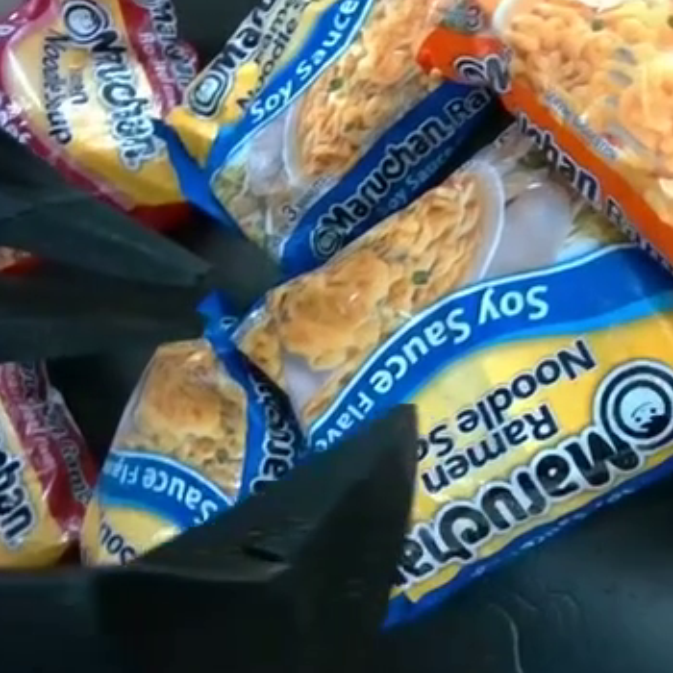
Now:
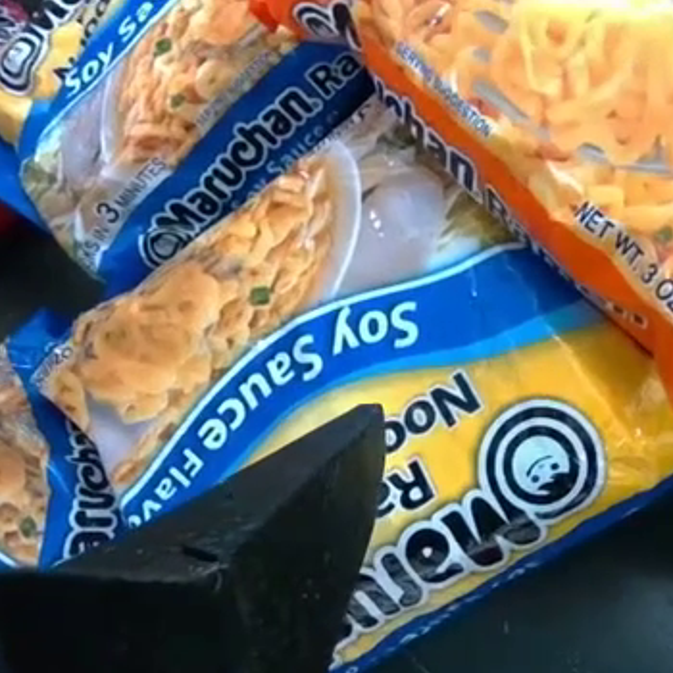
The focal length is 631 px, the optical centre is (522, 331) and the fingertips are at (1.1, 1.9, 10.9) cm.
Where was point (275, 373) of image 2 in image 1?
[431, 337]
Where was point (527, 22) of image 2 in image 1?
[647, 79]
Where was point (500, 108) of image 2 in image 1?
[625, 140]
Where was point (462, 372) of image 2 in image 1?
[582, 339]
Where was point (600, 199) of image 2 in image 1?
out of view
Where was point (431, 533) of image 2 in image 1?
[556, 458]
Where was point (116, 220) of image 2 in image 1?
[294, 219]
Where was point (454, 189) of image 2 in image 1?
[579, 200]
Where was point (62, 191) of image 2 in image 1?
[247, 196]
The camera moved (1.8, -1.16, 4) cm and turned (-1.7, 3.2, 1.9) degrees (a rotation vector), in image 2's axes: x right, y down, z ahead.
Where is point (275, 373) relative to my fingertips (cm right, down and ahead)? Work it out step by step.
Same point in image 1: (431, 337)
Lens distortion: small
With the camera's turn undone = (431, 337) rotated by (1.7, -3.2, -1.9) degrees = (395, 322)
Shift in x = 395 - 275 = 120 px
Pixels from centre = 395 - 522 = -127 px
Depth = (focal length · move right - pixels from centre · move ahead) / shift = (631 · 1.8 - (-127) · 4) / 120 = (1135.8 - (-508)) / 120 = 1643.8 / 120 = 13.7 cm
Right of the camera = (x - centre x) · depth / focal length = (275 - 522) · 13.7 / 631 = -5.4 cm
Down from the camera = (y - centre y) · depth / focal length = (373 - 331) · 13.7 / 631 = 0.9 cm
From the fingertips = (right, down, depth) - fingertips = (-5.4, 0.9, 13.7) - (1.1, 1.9, 10.9) = (-6.5, -1.0, 2.8) cm
Between the fingers? no
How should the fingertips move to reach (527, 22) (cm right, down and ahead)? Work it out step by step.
Same point in image 1: (647, 79)
Lens distortion: small
With the camera's turn undone = (647, 79) rotated by (1.7, -3.2, -1.9) degrees = (603, 56)
Shift in x = 603 - 527 = 76 px
Pixels from centre = 603 - 522 = 81 px
Depth = (focal length · move right - pixels from centre · move ahead) / shift = (631 · 1.8 - 81 · 4) / 76 = (1135.8 - 324) / 76 = 811.8 / 76 = 10.7 cm
Right of the camera = (x - centre x) · depth / focal length = (527 - 522) · 10.7 / 631 = 0.1 cm
Down from the camera = (y - centre y) · depth / focal length = (22 - 331) · 10.7 / 631 = -5.2 cm
From the fingertips = (right, down, depth) - fingertips = (0.1, -5.2, 10.7) - (1.1, 1.9, 10.9) = (-1.0, -7.1, -0.2) cm
Between the fingers? no
